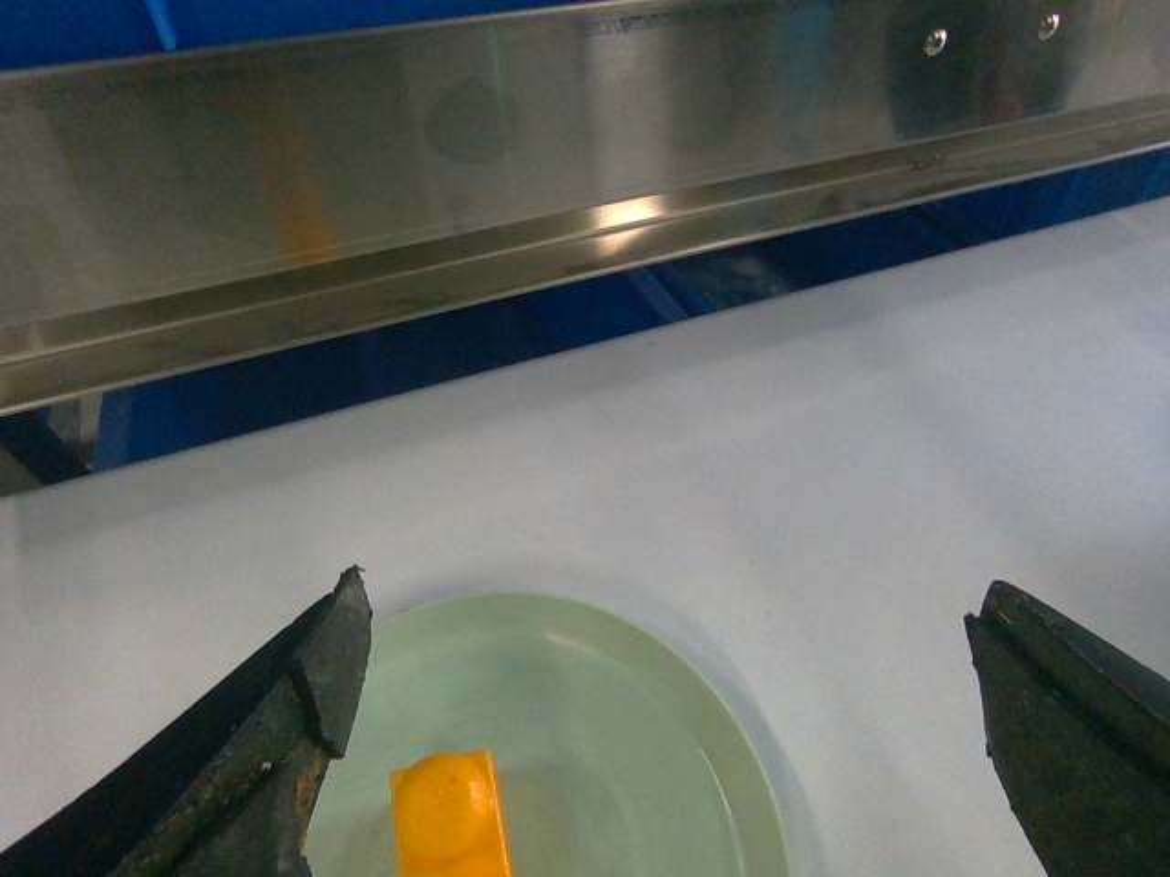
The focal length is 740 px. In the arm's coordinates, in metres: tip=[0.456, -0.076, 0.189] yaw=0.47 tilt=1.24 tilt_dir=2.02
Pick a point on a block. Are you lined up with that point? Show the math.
Block: pixel (450, 817)
Spot straight below the gripper: below the image
Gap right in the image ≈ -0.046 m
Gap up in the image ≈ 0.003 m
Image right, in the arm's axes = (cos(yaw), sin(yaw)) = (cos(0.47), sin(0.47)) = (0.892, 0.453)
Image up, in the arm's axes = (-sin(yaw), cos(yaw)) = (-0.453, 0.892)
Move = gap right · image right + gap up · image up = -0.046 · (0.892, 0.453) + 0.003 · (-0.453, 0.892) = (-0.042, -0.018) m
Target = tip + move = (0.456, -0.076) + (-0.042, -0.018) = (0.414, -0.094) m
Length of the move = √((-0.042)² + (-0.018)²) = 0.046 m
Lined up (within 0.02 m)? 0.046 ≥ 0.02, so no
